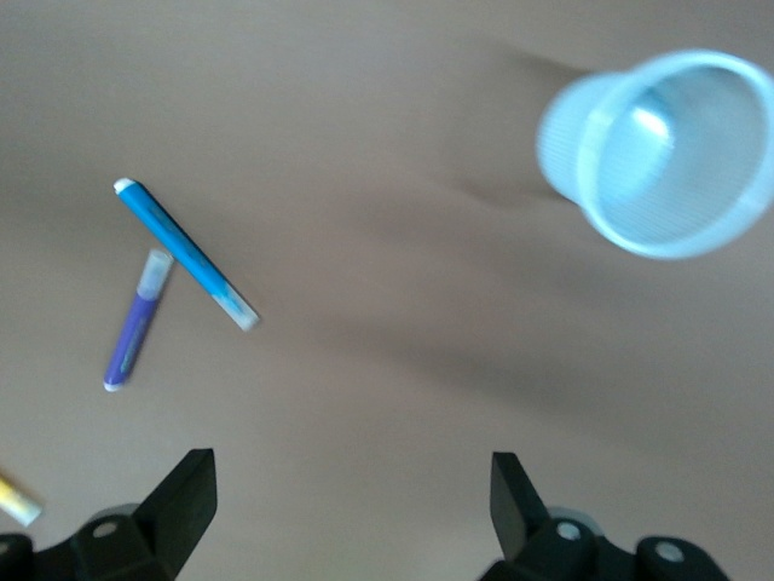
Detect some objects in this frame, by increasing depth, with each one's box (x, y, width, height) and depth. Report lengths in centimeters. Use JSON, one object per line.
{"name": "blue plastic cup", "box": [537, 51, 237, 208], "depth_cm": 28.5}
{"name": "blue marker", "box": [114, 178, 146, 154], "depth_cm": 31.3}
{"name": "purple marker", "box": [104, 249, 70, 143], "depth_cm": 34.7}

